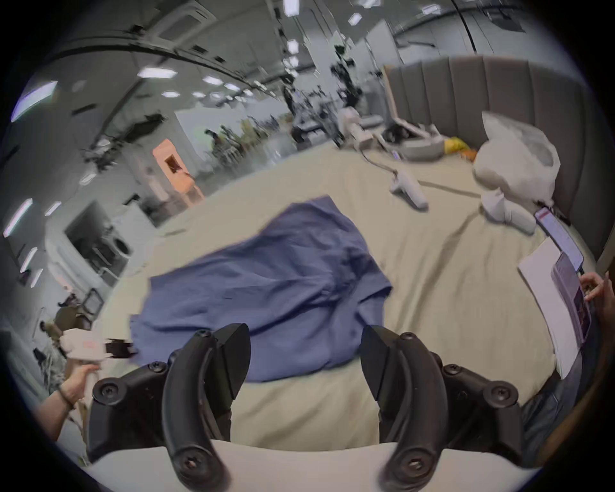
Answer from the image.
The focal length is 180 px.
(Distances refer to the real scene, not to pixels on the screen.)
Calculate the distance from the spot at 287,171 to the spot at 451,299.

28.7 inches

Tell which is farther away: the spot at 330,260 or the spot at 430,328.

the spot at 330,260

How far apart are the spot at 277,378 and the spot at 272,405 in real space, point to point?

1.4 inches

